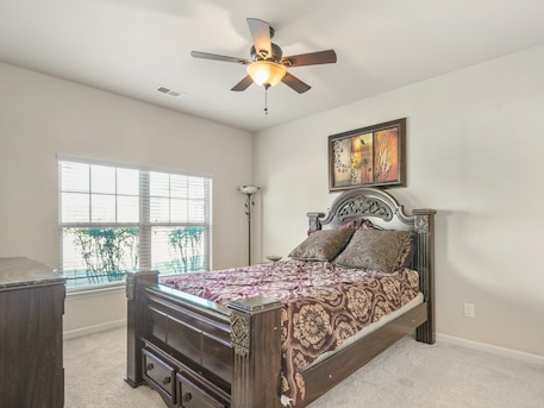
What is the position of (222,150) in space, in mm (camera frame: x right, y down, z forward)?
(-725, -804, 5003)

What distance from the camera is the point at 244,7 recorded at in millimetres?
2347

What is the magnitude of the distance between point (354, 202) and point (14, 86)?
3.67 meters

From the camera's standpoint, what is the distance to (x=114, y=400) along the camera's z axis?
2.23m

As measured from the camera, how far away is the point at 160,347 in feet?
7.21

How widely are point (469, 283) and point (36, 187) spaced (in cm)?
446

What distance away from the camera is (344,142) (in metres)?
4.02

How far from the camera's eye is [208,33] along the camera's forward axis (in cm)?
269

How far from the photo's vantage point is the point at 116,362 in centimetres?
287

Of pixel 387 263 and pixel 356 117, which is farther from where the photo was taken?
pixel 356 117

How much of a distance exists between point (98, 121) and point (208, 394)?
3.39m

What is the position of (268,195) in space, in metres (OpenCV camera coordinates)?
(-0.02, -0.12, 5.07)

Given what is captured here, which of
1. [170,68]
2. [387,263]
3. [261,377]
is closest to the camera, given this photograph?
[261,377]

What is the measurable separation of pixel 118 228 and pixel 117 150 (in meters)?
0.94

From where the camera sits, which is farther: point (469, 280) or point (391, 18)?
point (469, 280)

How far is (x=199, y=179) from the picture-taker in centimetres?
481

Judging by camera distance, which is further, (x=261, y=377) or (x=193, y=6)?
(x=193, y=6)

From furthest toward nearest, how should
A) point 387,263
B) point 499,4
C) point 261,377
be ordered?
1. point 387,263
2. point 499,4
3. point 261,377

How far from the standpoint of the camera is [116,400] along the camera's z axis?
223cm

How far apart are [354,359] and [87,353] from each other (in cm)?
255

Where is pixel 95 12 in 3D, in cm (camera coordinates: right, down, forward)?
(-125, -137, 254)

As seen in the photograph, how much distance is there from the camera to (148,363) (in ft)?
7.33

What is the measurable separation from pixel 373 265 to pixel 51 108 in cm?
365
